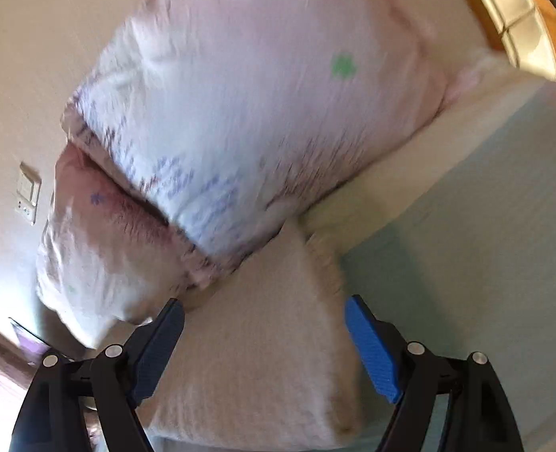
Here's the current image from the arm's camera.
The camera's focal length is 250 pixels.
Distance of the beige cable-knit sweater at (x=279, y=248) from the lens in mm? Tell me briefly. I don't see a beige cable-knit sweater.
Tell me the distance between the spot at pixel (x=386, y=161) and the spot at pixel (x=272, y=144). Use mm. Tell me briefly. The distance is about 121 mm.
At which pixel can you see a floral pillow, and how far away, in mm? (x=249, y=107), 210 mm
